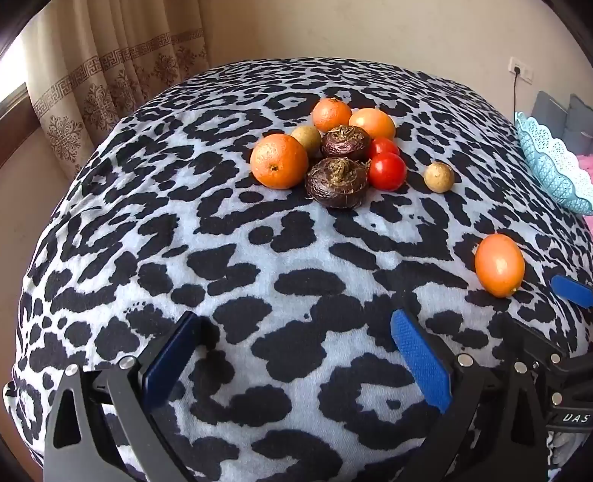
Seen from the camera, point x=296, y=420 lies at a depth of 8.1 centimetres.
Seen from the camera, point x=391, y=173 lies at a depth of 15.1 centimetres.
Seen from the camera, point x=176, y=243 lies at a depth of 13.7 centimetres.
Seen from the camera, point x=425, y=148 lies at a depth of 20.1 centimetres.
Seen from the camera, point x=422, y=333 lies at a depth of 7.7 centimetres.
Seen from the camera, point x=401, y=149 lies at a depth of 19.9 centimetres.
